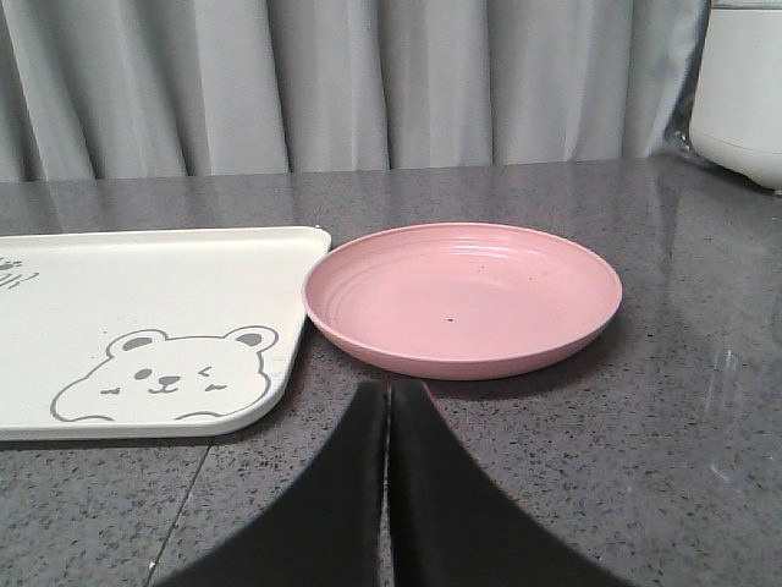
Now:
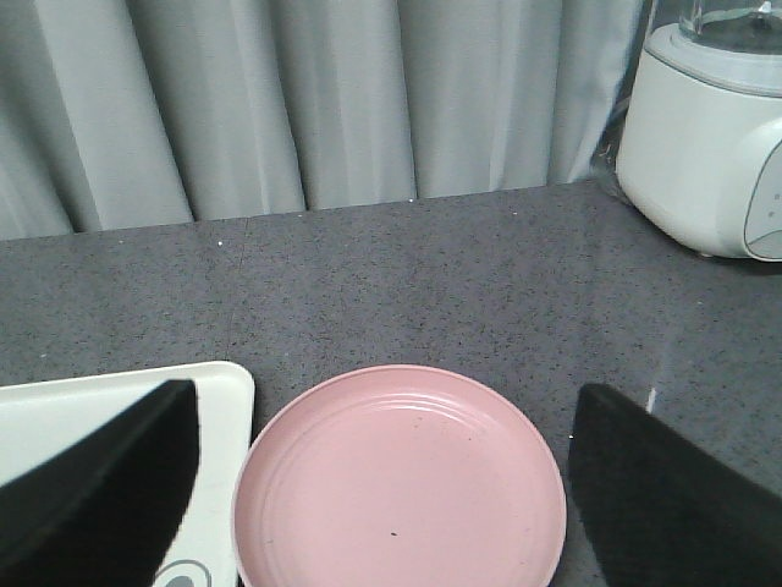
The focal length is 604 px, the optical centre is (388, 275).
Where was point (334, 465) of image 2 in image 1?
[398, 283]
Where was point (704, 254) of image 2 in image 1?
[779, 192]
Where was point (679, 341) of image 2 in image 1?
[750, 239]
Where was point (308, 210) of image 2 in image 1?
[391, 169]
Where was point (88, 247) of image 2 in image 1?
[198, 183]
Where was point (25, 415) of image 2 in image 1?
[131, 252]
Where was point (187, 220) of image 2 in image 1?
[284, 171]
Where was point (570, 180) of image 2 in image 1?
[643, 155]
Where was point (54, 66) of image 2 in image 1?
[197, 19]
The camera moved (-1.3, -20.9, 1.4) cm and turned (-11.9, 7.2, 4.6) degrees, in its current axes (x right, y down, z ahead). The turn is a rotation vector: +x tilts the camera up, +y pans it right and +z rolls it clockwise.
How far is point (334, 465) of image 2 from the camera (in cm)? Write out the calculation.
Match in image 1: (398, 283)
Lens distortion: small
Corrected for the turn = (398, 283) rotated by (11.9, -7.2, -4.6) degrees = (317, 158)
Shift in y = 158 - 465 = -307 px
Pixels from centre = 158 - 275 = -117 px
Depth = (focal length * move down - pixels from centre * move ahead) / shift = (604 * (-20.9) - (-117) * 1.4) / (-307) = (-12623.6 - (-163.8)) / (-307) = -12459.8 / (-307) = 40.6 cm
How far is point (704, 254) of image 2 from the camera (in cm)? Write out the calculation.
Match in image 1: (779, 192)
Lens distortion: small
Corrected for the turn = (779, 192) rotated by (11.9, -7.2, -4.6) degrees = (684, 41)
Shift in y = 41 - 254 = -213 px
Pixels from centre = 41 - 275 = -234 px
Depth = (focal length * move down - pixels from centre * move ahead) / shift = (604 * (-20.9) - (-234) * 1.4) / (-213) = (-12623.6 - (-327.6)) / (-213) = -12296 / (-213) = 57.7 cm
